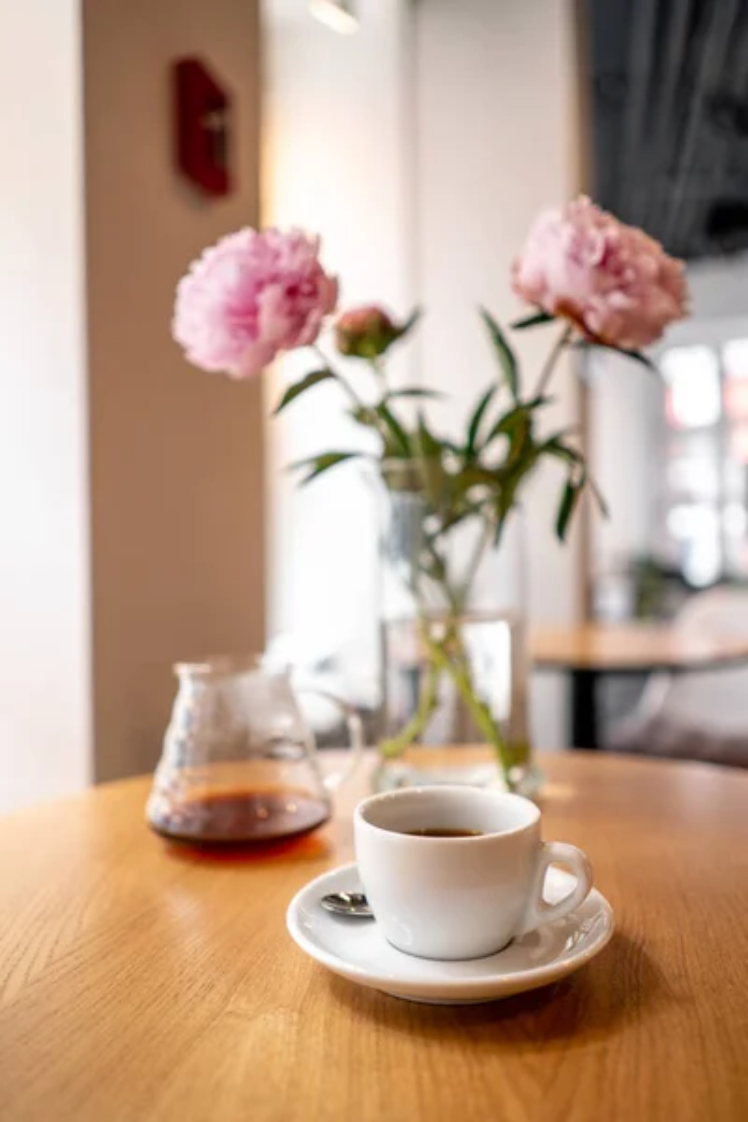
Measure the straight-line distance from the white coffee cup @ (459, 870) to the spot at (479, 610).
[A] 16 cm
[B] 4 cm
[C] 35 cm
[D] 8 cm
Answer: [C] 35 cm
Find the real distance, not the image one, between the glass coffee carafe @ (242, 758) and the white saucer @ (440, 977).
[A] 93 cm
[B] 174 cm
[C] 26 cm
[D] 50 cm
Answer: [C] 26 cm
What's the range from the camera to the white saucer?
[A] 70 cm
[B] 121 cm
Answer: [A] 70 cm
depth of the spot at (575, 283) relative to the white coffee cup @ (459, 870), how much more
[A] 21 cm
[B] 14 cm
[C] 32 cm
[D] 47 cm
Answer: [A] 21 cm
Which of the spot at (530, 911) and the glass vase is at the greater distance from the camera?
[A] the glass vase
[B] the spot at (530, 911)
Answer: [A] the glass vase
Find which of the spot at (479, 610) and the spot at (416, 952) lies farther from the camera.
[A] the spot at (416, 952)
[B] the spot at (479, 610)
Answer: [B] the spot at (479, 610)
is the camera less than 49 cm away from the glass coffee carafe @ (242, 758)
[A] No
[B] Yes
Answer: [A] No
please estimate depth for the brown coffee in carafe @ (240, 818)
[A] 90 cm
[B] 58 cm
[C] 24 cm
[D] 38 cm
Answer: [A] 90 cm
